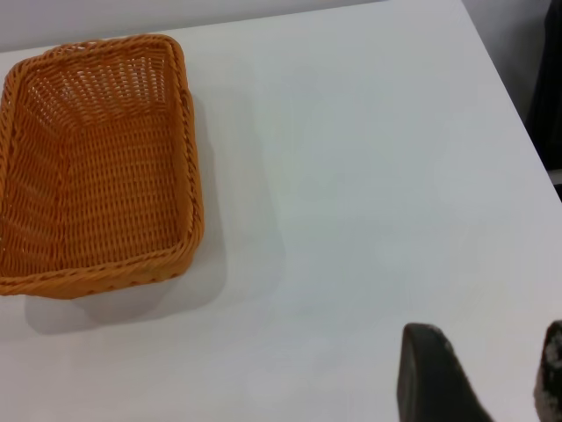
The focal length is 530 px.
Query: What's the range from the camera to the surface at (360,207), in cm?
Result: 55.7
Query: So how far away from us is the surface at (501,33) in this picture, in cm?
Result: 83.1
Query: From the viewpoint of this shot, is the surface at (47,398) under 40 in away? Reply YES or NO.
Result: YES
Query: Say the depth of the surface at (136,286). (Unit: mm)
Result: 529
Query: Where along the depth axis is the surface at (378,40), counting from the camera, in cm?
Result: 69.2
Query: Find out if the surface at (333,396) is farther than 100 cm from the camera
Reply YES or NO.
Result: NO
